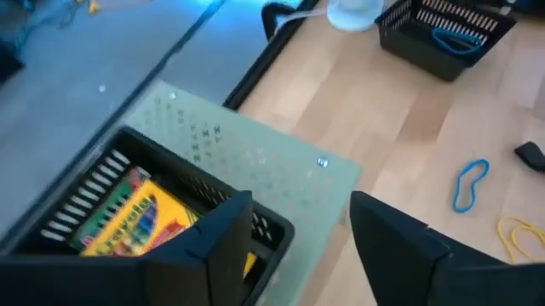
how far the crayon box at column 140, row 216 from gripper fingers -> 14.9 centimeters.
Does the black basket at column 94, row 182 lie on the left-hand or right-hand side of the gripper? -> Left.
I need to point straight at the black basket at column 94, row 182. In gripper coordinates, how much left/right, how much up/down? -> Left by 14.5 centimeters; down by 3.3 centimeters.
